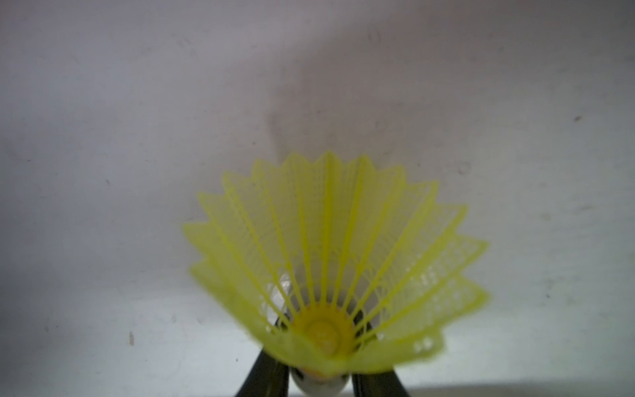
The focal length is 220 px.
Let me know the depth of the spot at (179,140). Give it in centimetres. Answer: It's roughly 8.2 centimetres from the lens.
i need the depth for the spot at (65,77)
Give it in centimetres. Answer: I'd say 8.1 centimetres.
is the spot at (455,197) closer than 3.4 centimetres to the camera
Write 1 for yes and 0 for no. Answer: 0
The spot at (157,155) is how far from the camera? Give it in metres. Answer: About 0.085 metres from the camera.
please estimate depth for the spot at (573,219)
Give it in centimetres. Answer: About 7.4 centimetres from the camera.
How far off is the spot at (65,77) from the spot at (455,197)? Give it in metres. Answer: roughly 0.146 metres
